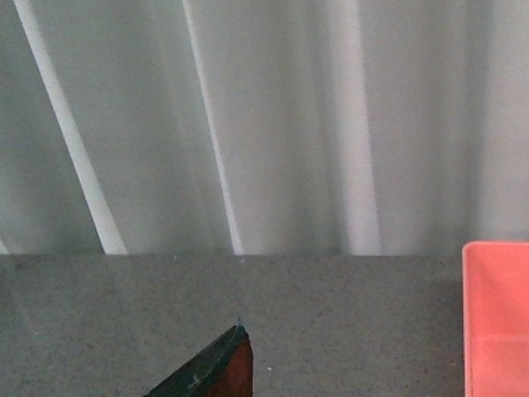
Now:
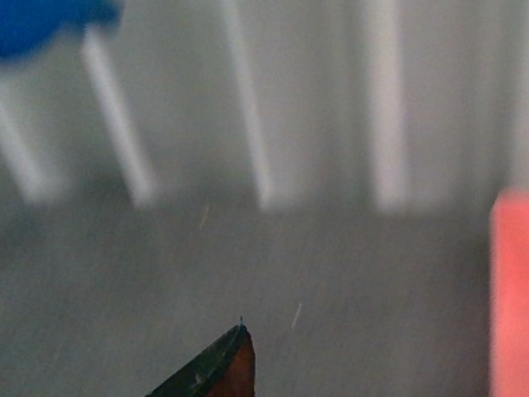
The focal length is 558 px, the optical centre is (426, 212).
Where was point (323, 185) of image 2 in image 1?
hidden
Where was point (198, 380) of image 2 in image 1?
on the gripper
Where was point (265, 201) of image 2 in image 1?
hidden
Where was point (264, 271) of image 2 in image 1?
out of view
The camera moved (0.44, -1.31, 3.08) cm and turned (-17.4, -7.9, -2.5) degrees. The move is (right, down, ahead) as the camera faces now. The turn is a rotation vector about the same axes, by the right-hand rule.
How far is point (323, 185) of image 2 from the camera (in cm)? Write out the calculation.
In image 1: hidden, so can't triangulate
Estimated depth ≈ 56.9 cm
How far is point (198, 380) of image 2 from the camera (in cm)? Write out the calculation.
In image 1: it moves with the camera, so can't triangulate
Estimated depth ≈ 8.1 cm
